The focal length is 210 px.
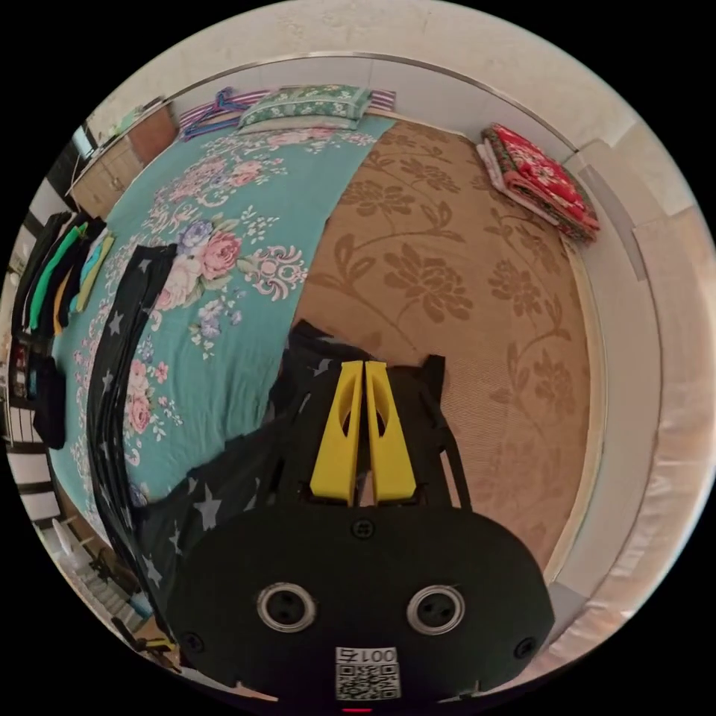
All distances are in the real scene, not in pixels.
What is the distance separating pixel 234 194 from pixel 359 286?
0.47 m

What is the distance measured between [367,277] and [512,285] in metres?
0.37

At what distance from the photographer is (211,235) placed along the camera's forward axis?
1.236 ft

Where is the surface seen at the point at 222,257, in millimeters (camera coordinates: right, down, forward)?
(-305, -238, 370)

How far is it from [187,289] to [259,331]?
22.6cm

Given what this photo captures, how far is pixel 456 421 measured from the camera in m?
0.35

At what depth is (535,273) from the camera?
0.45 meters

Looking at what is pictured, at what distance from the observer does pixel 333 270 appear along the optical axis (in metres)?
0.39

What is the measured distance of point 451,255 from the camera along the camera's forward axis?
41.7 cm

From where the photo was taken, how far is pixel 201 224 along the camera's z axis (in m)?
0.38

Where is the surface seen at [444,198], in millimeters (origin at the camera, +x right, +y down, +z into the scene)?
(237, -470, 454)

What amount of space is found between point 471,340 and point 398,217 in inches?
13.08

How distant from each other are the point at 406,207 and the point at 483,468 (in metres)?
0.62

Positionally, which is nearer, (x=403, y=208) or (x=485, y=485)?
(x=485, y=485)

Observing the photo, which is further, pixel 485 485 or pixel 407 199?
pixel 407 199

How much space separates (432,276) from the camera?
1.320 ft

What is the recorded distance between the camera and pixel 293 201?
0.40 metres

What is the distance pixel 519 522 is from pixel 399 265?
660 mm

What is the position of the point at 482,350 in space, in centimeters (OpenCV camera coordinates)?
(24.9, -3.0, 38.2)

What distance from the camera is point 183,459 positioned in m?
0.31

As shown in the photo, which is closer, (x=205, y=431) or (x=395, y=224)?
(x=205, y=431)
